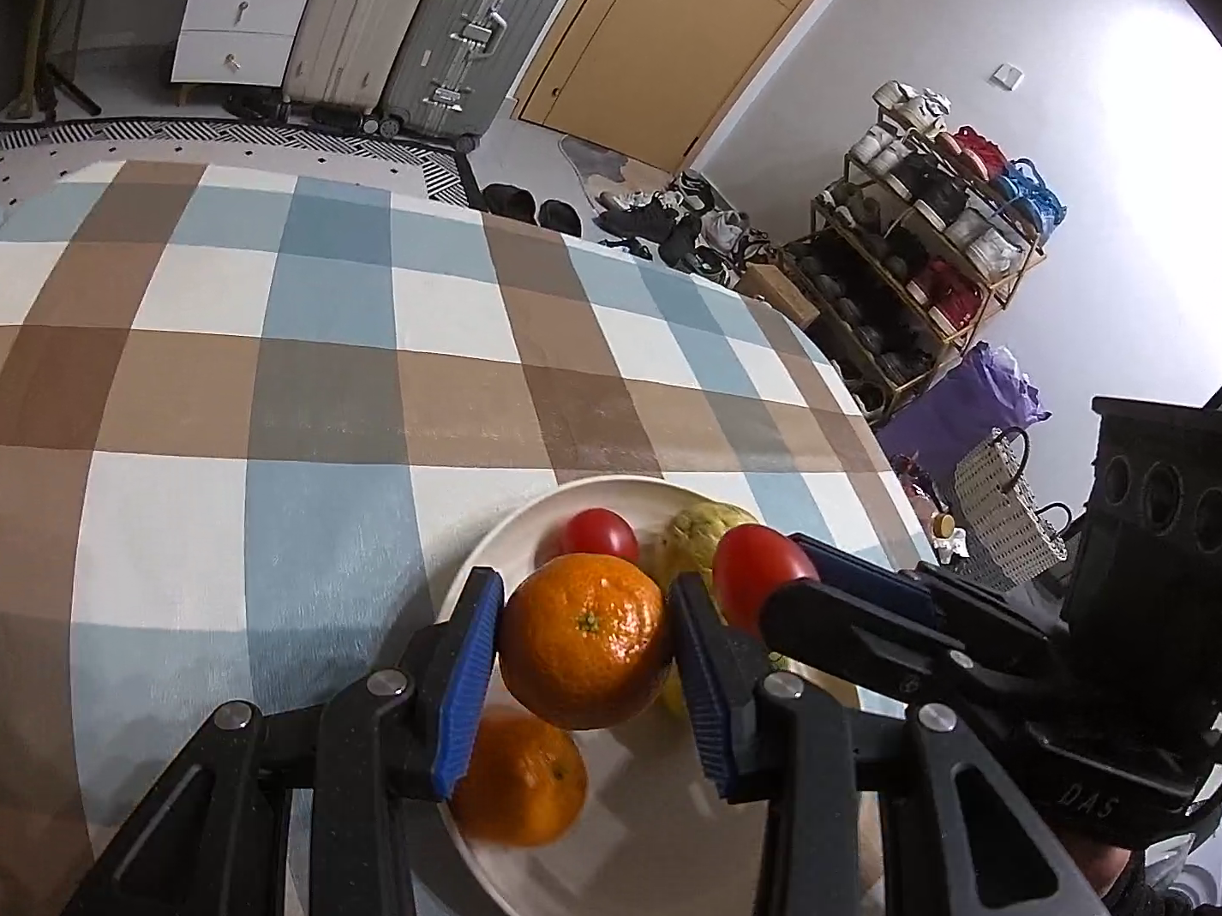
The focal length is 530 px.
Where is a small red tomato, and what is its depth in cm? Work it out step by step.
Location: (596, 530)
Edges: (563, 528), (636, 538)
Size in the image = √((636 - 563)² + (538 - 528)²) = 74 px
Physical size ≈ 2.8 cm
Depth = focal length × physical size / size in the image = 530 × 2.8 / 74 = 20.1 cm
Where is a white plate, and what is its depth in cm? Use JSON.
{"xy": [649, 890], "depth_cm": 13.6}
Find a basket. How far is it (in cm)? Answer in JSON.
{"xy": [996, 503], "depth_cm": 85.2}
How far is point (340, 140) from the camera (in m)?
1.154
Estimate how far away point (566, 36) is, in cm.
159.4
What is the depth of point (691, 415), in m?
0.319
